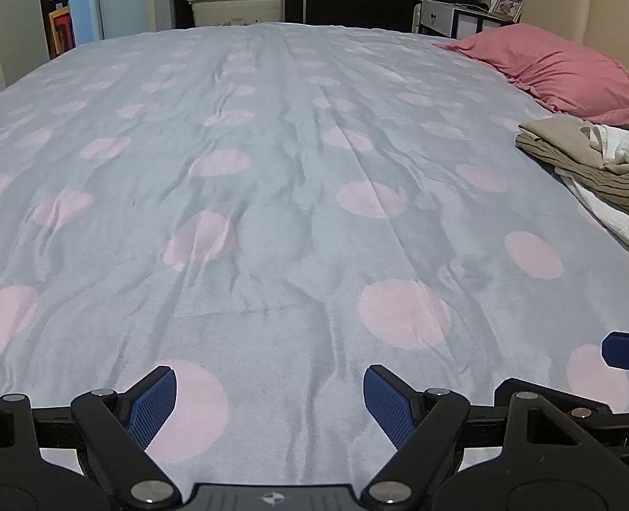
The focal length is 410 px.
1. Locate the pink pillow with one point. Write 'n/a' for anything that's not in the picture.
[564, 72]
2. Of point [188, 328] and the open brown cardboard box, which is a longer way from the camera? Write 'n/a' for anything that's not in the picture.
n/a
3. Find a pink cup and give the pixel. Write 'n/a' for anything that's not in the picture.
n/a
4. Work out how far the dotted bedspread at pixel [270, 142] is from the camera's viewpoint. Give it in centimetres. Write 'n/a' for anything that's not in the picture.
49.0 centimetres
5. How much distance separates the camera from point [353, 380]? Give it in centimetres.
24.3 centimetres
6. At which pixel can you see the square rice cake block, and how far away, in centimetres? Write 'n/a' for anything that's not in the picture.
n/a
